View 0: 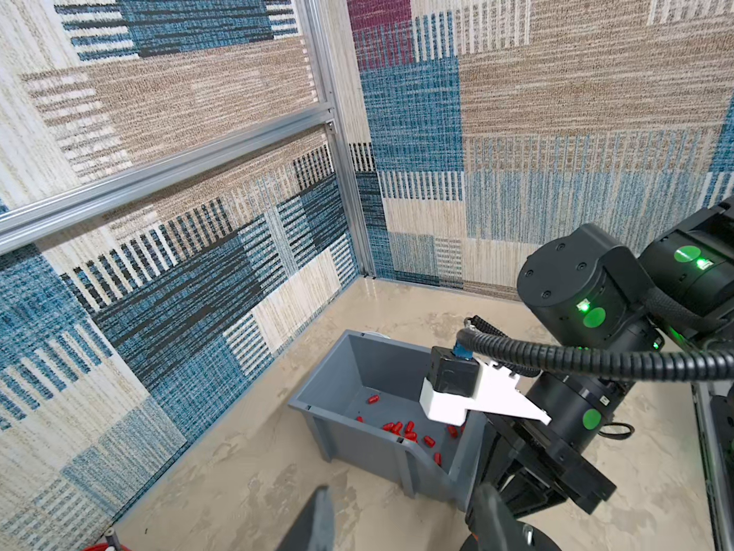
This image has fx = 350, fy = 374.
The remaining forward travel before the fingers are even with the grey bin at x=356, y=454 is 11.1 inches.
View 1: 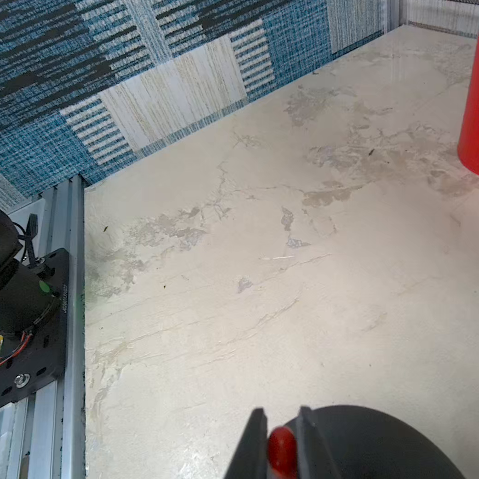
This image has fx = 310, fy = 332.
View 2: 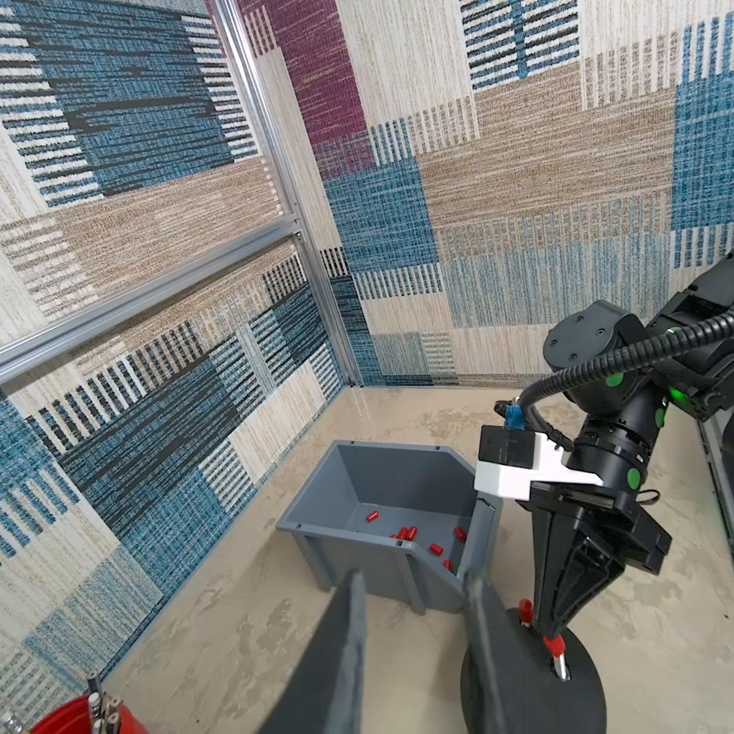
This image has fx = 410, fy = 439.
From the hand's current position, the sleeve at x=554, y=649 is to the right.
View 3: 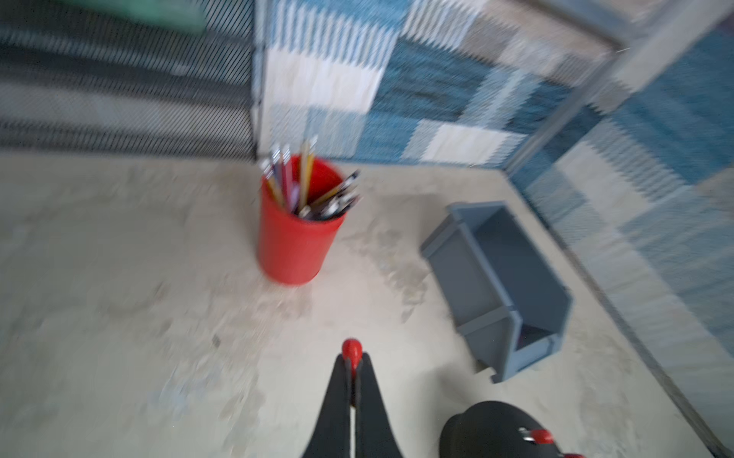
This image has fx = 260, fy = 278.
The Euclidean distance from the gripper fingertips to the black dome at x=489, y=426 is 11.5 inches.
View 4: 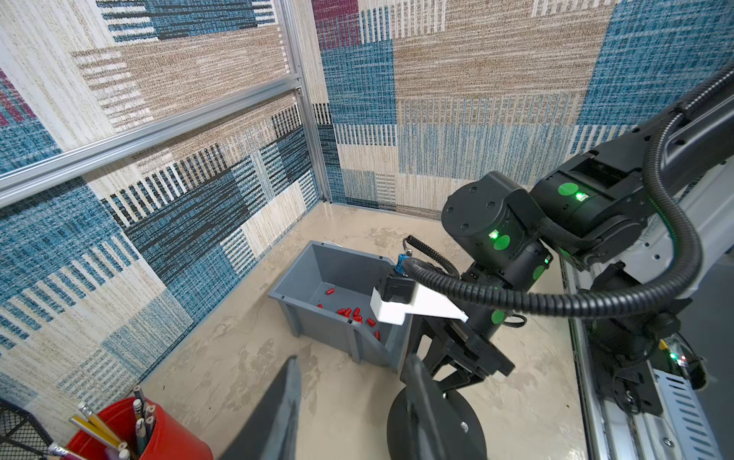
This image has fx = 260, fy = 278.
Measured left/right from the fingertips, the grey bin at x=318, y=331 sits 2.7 inches to the left.
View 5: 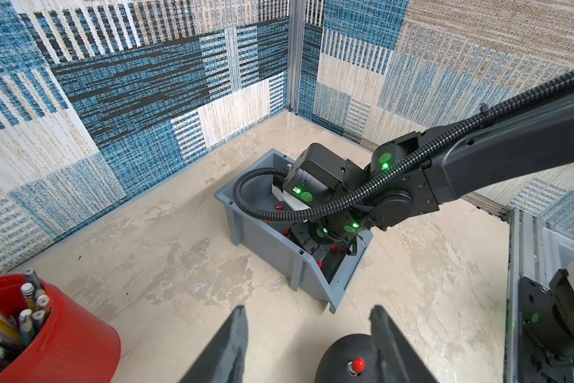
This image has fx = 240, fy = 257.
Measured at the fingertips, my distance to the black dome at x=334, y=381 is 8.6 inches.
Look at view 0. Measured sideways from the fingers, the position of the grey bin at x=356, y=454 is 2.8 inches to the left.
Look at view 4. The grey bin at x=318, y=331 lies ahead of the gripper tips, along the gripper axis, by 11.0 inches.
